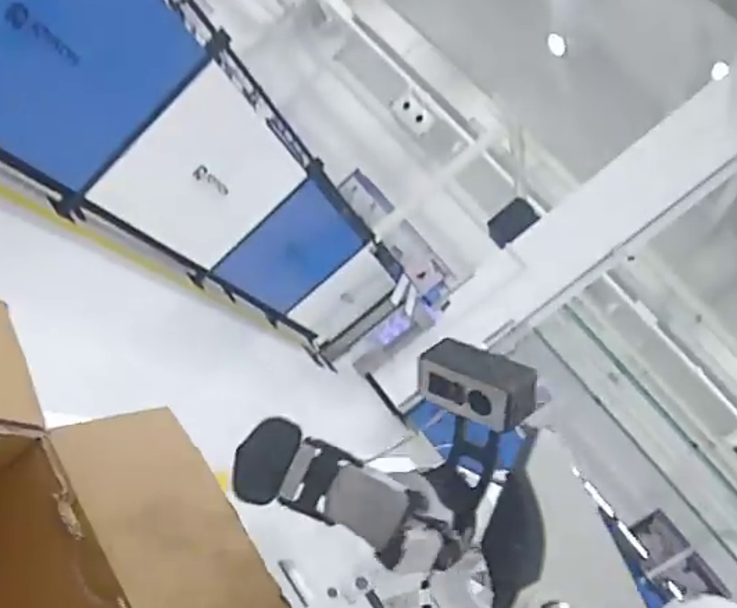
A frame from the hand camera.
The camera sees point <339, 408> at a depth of 218 inches.
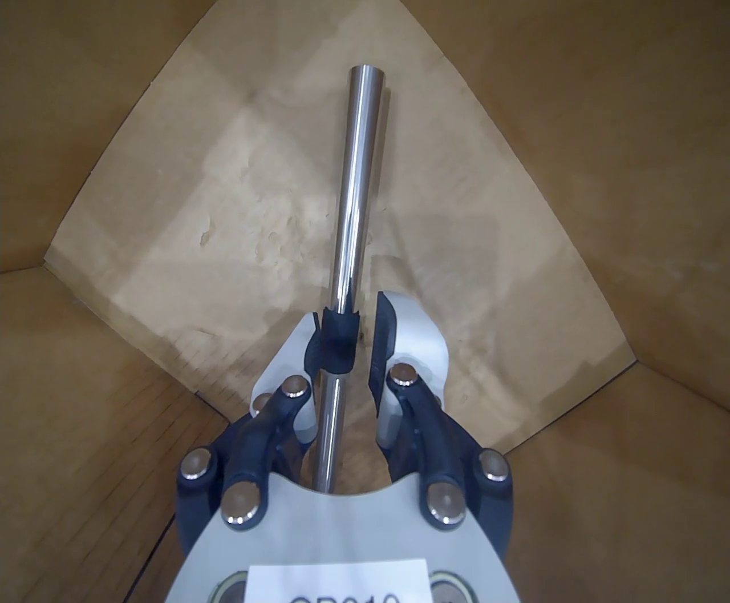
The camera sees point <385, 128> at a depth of 5 inches.
